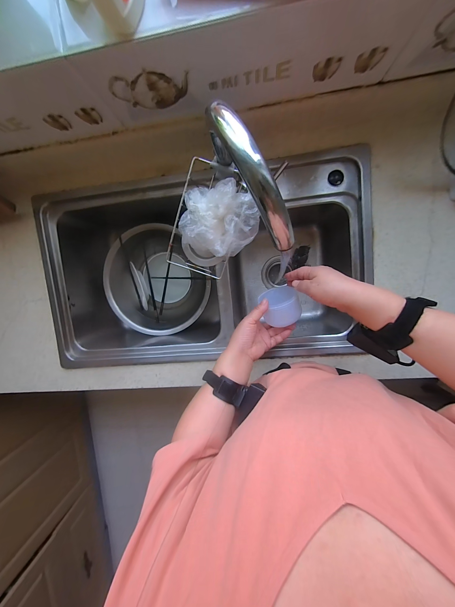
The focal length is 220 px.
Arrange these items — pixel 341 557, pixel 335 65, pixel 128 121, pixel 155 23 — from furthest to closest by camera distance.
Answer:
pixel 128 121 > pixel 335 65 > pixel 155 23 > pixel 341 557

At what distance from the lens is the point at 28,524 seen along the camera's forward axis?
1.021 meters

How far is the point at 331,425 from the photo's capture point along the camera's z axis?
0.813 ft

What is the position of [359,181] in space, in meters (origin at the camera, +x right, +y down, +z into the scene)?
(0.268, -0.249, 0.453)

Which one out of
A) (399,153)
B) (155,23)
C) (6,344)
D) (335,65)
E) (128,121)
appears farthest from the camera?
(6,344)

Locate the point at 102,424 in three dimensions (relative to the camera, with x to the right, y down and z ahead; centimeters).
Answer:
(-82.7, 80.1, 148.0)

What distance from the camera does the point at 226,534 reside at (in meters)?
0.189

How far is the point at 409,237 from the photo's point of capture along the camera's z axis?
18.20 inches

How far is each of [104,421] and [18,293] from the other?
1.251m

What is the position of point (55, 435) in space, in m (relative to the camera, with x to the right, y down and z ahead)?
(-0.920, 0.705, 1.190)

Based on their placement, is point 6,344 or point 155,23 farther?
point 6,344

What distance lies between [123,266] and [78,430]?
1.216 meters

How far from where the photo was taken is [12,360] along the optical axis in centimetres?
60.3

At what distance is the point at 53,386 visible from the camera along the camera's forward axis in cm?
59.2

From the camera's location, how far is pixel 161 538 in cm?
20.8

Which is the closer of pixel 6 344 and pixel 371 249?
pixel 371 249

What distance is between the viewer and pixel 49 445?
115.7 centimetres

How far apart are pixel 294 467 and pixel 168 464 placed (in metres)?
0.174

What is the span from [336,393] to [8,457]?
1402 mm

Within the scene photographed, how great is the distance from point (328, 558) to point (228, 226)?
350mm

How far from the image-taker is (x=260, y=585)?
157 mm

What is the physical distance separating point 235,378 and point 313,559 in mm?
231

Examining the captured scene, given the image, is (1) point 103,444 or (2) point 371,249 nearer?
(2) point 371,249
